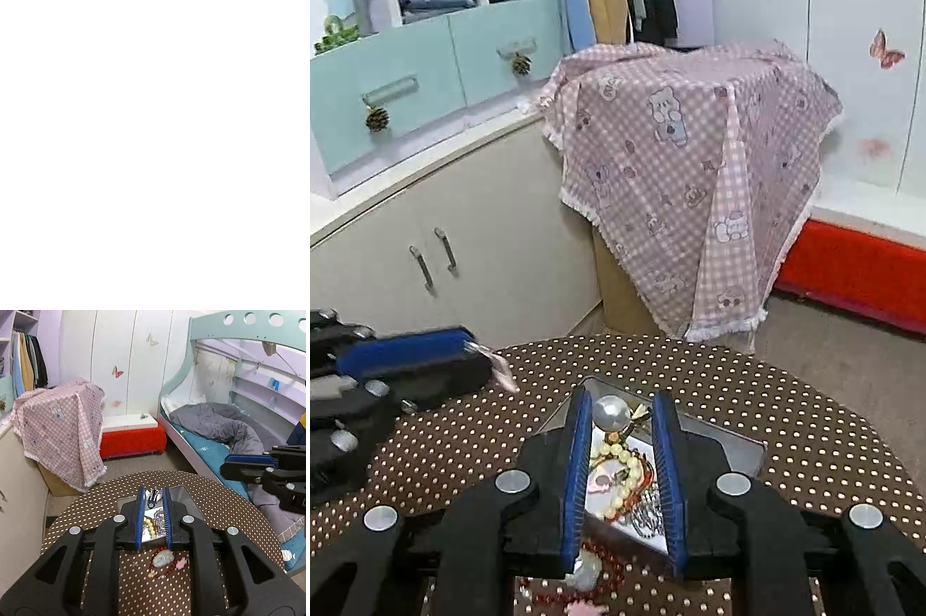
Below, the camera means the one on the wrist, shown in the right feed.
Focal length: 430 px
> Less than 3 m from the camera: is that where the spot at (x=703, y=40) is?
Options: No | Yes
Yes
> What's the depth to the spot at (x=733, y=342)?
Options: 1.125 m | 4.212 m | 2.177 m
1.125 m
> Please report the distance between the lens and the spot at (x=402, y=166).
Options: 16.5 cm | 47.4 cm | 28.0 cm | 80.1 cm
80.1 cm
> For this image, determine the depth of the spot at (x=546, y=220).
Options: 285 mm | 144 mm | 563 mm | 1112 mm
1112 mm
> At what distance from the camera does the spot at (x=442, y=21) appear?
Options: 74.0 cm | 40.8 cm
74.0 cm
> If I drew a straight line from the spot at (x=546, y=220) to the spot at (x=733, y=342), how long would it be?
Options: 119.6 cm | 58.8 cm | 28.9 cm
58.8 cm
